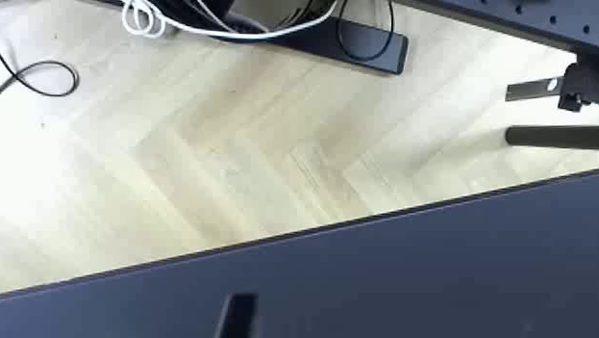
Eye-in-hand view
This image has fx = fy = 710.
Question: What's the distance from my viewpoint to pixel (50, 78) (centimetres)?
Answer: About 122 centimetres.

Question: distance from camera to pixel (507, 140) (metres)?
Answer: About 1.38 metres.

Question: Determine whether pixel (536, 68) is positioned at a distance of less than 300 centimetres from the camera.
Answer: Yes.

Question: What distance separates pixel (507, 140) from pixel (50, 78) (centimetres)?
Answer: About 84 centimetres.

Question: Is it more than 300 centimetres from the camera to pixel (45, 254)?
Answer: No.

